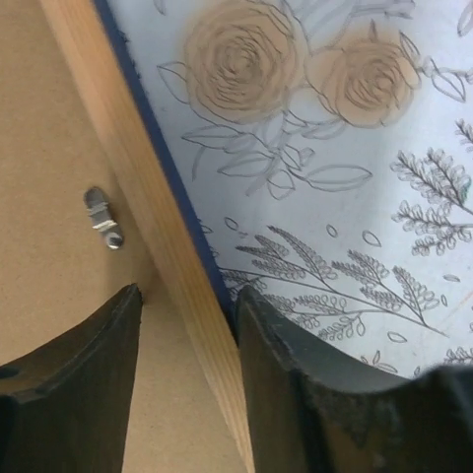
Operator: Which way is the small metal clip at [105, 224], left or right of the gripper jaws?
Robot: left
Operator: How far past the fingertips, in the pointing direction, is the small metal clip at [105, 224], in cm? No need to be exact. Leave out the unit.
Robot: 2
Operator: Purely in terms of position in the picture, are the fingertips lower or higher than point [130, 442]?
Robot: higher
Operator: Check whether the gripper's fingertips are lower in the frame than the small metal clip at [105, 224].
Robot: yes
